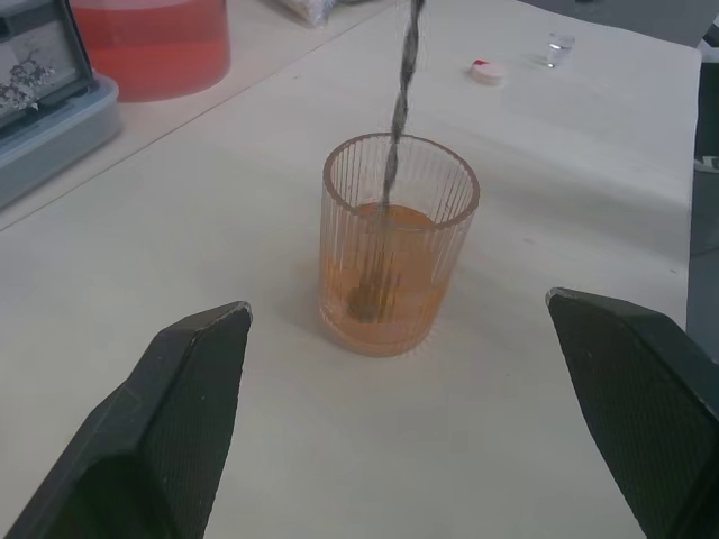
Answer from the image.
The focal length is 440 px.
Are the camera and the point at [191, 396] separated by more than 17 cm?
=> No
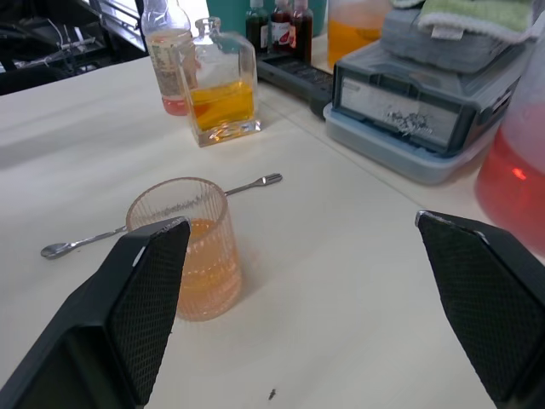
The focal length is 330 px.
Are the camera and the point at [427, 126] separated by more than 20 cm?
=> Yes
